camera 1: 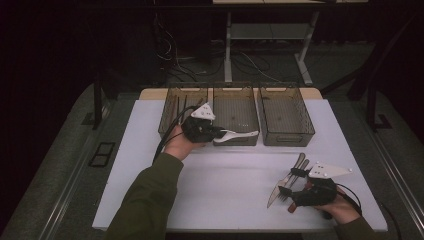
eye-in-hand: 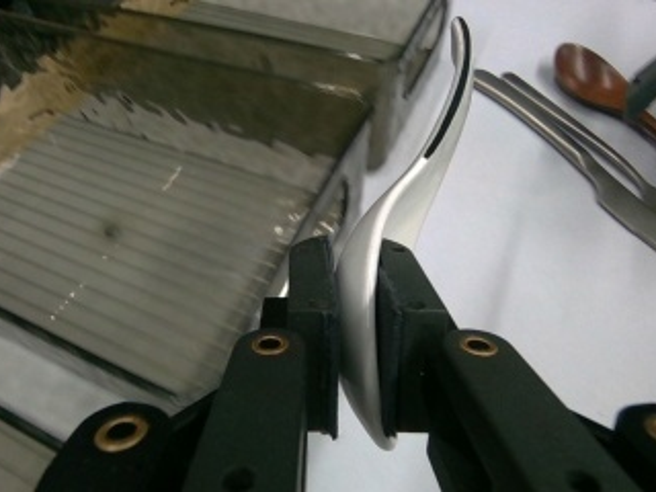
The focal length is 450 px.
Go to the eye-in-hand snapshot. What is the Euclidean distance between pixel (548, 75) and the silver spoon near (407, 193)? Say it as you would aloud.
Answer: twelve inches
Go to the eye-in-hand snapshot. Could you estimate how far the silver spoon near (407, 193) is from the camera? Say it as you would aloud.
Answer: five inches
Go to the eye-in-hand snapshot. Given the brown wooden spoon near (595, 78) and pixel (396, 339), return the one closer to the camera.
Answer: pixel (396, 339)
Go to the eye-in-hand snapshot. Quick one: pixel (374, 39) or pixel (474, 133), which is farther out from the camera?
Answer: pixel (374, 39)
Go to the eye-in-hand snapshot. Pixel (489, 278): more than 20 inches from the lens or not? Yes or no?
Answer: no
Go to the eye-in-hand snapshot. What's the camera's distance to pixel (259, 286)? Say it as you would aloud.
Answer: nine inches
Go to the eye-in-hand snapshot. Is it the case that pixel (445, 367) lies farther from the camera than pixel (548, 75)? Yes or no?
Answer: no
